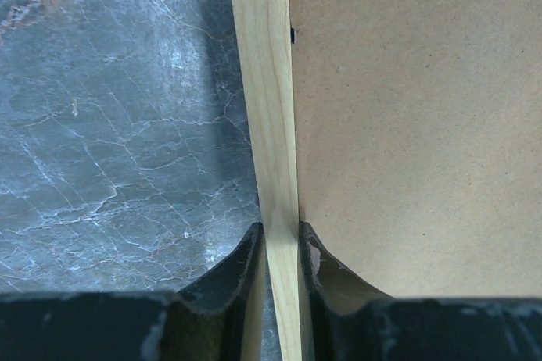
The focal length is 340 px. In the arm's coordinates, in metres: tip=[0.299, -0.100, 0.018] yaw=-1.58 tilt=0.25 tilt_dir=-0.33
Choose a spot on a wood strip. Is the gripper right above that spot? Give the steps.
Wood strip: at (260, 15)
Where the gripper would land: (281, 230)
Gap right in the picture ≈ -0.005 m
Gap up in the picture ≈ 0.086 m
Picture right, in the arm's axes = (cos(yaw), sin(yaw)) = (cos(-1.58), sin(-1.58)) = (-0.009, -1.000)
Picture up, in the arm's axes = (-sin(yaw), cos(yaw)) = (1.000, -0.009)
Move = gap right * picture right + gap up * picture up = -0.005 * (-0.009, -1.000) + 0.086 * (1.000, -0.009) = (0.086, 0.004) m
New position = tip + move = (0.299, -0.100) + (0.086, 0.004) = (0.385, -0.096) m
Length of the move = sqrt(0.086^2 + 0.004^2) = 0.086 m
Lined up (within 0.02 m)? 0.086 >= 0.02, so no
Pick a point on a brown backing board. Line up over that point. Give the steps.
Brown backing board: at (454, 90)
Where the gripper would land: (281, 230)
Gap right in the picture ≈ 0.065 m
Gap up in the picture ≈ 0.059 m
Picture right, in the arm's axes = (cos(yaw), sin(yaw)) = (cos(-1.58), sin(-1.58)) = (-0.009, -1.000)
Picture up, in the arm's axes = (-sin(yaw), cos(yaw)) = (1.000, -0.009)
Move = gap right * picture right + gap up * picture up = 0.065 * (-0.009, -1.000) + 0.059 * (1.000, -0.009) = (0.058, -0.066) m
New position = tip + move = (0.299, -0.100) + (0.058, -0.066) = (0.357, -0.166) m
Length of the move = sqrt(0.058^2 + (-0.066)^2) = 0.088 m
Lined up before moving (within 0.02 m)? 0.088 >= 0.02, so no
